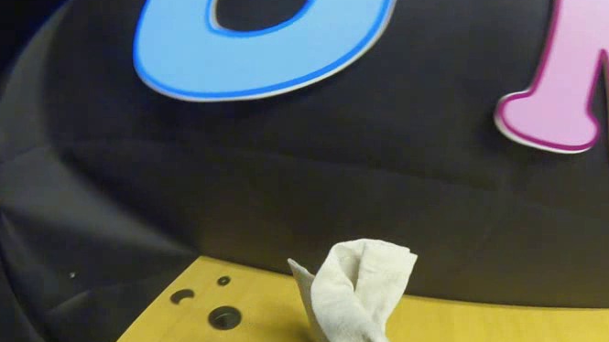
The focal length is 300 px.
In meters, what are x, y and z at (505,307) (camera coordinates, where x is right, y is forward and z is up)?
(0.333, 0.355, -0.257)

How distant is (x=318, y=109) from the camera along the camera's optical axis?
0.935ft

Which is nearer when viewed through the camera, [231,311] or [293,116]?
[293,116]

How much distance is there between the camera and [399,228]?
1.076ft

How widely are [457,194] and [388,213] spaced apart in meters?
0.083

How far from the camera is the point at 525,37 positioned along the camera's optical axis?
0.606 ft

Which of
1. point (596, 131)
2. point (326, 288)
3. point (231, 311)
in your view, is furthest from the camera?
point (231, 311)

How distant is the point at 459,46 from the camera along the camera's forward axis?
0.214 m

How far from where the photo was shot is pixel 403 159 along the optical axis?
0.281 m

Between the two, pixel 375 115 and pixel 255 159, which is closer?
pixel 375 115

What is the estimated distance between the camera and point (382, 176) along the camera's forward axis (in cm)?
30.0

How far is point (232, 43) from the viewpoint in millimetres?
270

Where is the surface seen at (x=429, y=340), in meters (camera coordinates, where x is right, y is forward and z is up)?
(0.165, 0.318, -0.270)

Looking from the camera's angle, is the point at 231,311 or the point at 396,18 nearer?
the point at 396,18

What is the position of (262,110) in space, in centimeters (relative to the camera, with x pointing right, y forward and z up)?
(-4.7, 30.2, 7.3)

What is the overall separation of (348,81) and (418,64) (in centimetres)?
6.5

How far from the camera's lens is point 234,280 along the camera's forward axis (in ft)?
1.599

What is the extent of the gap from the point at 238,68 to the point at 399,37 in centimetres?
15.4

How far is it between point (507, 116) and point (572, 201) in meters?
0.147

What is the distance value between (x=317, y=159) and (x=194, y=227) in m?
0.271

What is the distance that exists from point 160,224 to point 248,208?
220mm

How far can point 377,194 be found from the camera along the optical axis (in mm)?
313

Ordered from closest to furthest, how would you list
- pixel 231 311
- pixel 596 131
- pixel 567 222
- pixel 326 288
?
pixel 326 288, pixel 596 131, pixel 567 222, pixel 231 311
